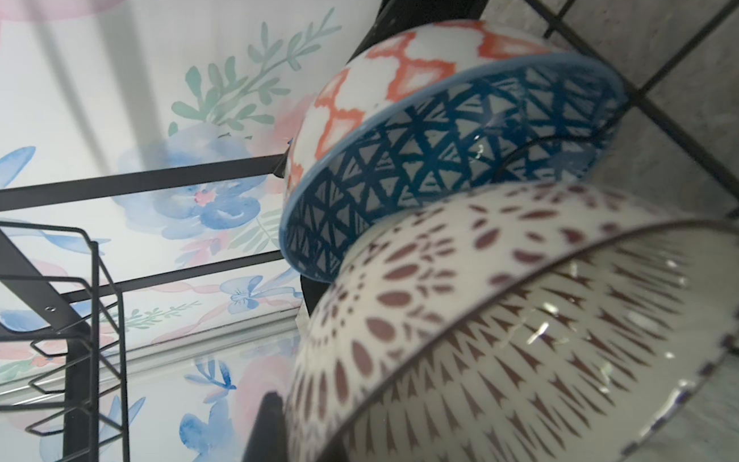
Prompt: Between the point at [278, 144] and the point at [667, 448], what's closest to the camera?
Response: the point at [667, 448]

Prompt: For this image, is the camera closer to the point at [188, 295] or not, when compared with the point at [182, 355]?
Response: yes

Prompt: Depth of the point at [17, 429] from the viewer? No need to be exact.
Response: 507 mm

